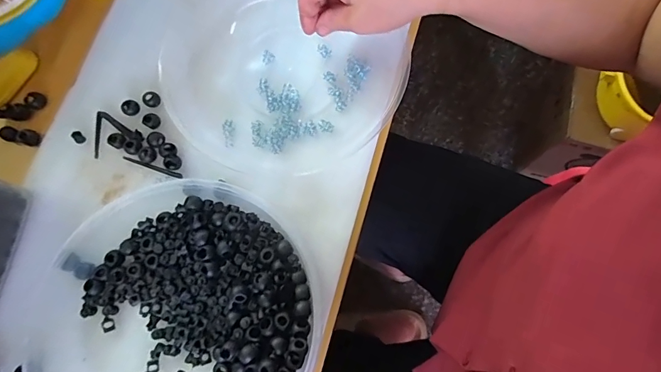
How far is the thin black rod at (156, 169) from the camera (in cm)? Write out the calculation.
Endpoints: (123, 159), (182, 176)
Real span: about 5.8 cm
Span in the image = sqrt((182 - 123)^2 + (176 - 159)^2) = 61 px
Focal length: about 400 px
Depth = focal length * real span / span in the image = 400 * 5.8 / 61 = 38.0 cm
